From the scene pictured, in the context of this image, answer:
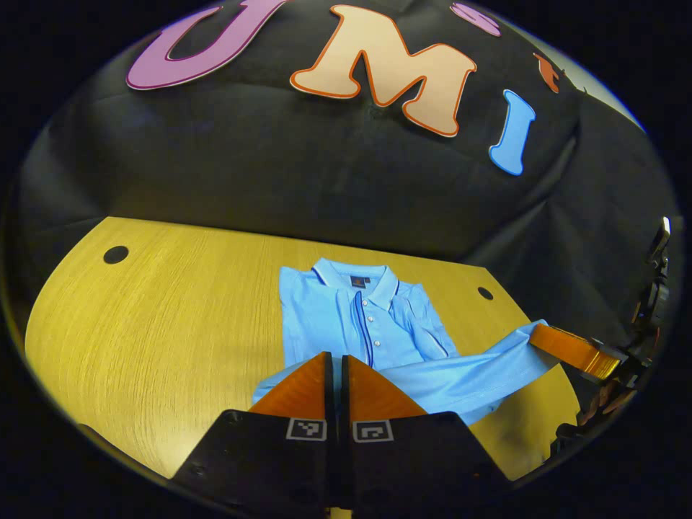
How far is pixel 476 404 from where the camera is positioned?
0.140 meters

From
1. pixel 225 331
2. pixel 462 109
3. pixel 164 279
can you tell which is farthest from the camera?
pixel 462 109

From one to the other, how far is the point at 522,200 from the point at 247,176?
72.6 centimetres

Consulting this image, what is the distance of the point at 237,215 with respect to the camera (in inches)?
15.66

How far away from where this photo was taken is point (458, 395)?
14.7 cm

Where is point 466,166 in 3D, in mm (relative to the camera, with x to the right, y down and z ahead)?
(260, -227, 413)

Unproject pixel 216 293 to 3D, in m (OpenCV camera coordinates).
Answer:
(-0.179, 0.052, 0.281)

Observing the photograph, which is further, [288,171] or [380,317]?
[288,171]

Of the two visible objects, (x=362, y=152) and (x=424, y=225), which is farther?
(x=424, y=225)

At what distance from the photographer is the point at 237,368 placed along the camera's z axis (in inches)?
7.97

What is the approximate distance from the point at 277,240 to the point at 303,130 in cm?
24.1

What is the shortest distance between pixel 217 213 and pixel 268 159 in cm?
15.2

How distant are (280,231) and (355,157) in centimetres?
21.7

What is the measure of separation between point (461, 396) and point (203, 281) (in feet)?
1.157

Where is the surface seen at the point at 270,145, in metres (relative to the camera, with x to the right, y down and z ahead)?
(-0.122, -0.213, 0.320)

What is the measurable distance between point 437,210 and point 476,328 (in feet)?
0.974

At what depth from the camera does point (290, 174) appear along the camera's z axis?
14.45 inches

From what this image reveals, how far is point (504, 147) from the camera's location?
394 millimetres

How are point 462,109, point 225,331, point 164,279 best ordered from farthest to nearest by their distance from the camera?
point 462,109, point 164,279, point 225,331

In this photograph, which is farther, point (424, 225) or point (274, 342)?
point (424, 225)

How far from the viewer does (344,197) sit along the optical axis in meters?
0.422

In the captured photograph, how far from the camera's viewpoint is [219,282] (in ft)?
0.981

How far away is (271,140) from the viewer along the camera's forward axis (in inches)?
12.43
